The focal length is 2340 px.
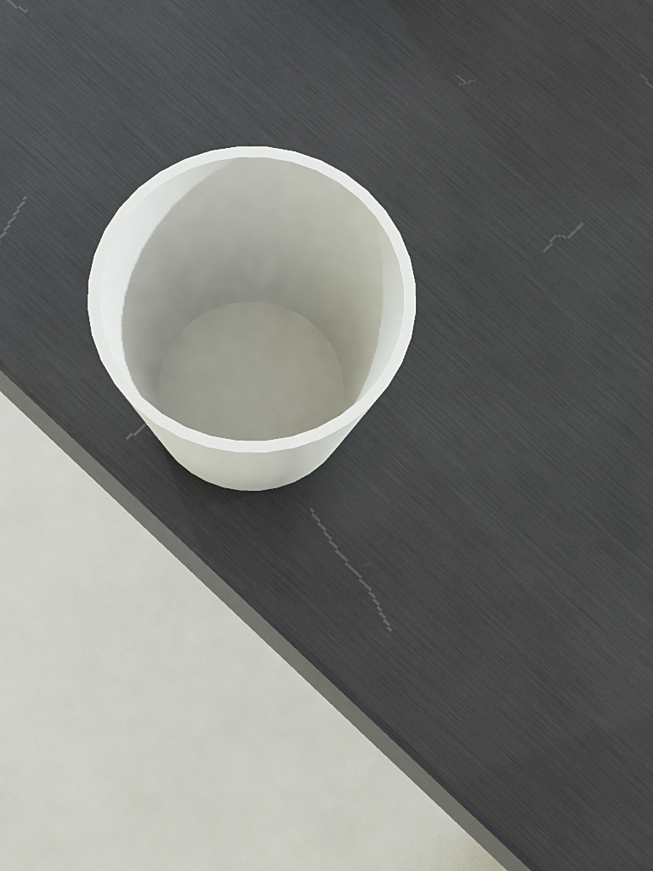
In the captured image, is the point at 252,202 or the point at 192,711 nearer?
the point at 252,202

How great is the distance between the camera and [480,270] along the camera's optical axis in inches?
26.82

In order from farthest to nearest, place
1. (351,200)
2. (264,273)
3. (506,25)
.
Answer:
(506,25) > (264,273) > (351,200)

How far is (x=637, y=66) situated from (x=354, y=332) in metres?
0.132

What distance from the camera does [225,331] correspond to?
2.193ft

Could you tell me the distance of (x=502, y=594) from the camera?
65.1 centimetres

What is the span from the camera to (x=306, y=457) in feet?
2.007

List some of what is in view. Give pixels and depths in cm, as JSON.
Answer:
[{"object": "cup", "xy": [252, 310], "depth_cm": 67.1}]

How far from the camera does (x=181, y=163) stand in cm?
60.6

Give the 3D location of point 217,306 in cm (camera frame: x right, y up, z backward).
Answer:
(-3.1, 3.7, -67.0)

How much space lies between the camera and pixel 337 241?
2.059 ft

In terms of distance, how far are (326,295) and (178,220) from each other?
0.173 ft

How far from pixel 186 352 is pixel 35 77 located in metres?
0.099

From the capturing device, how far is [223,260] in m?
0.650

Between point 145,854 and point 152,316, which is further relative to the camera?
point 145,854

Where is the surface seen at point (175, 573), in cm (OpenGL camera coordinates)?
(-9.8, -9.0, -151.9)

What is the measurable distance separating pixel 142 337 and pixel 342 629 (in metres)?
0.098

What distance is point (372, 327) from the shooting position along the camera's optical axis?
0.630m
